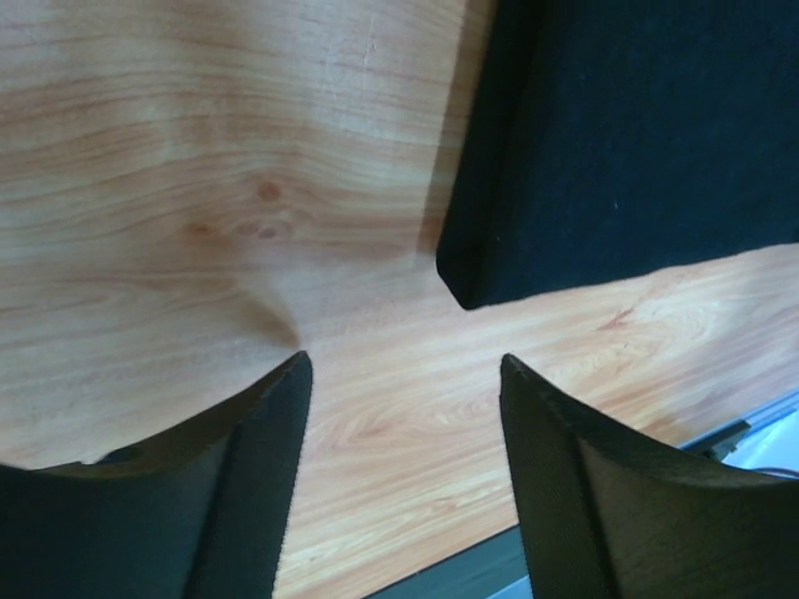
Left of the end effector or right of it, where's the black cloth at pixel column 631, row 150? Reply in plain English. To bring the tool in line with the black cloth at pixel column 631, row 150, nudge it right.
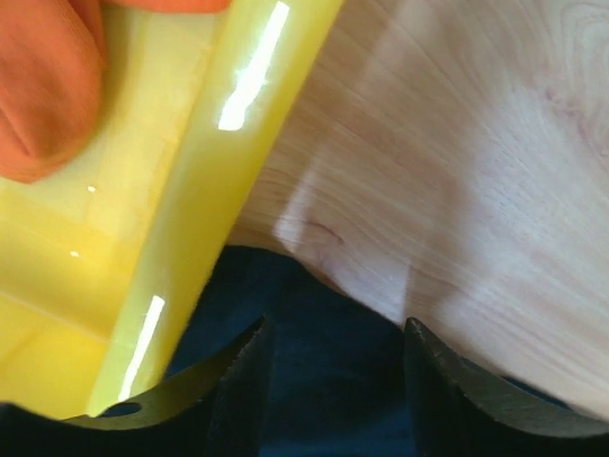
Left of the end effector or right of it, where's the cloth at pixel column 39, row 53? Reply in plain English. To bring the tool in line with the cloth at pixel column 39, row 53, nudge it left.
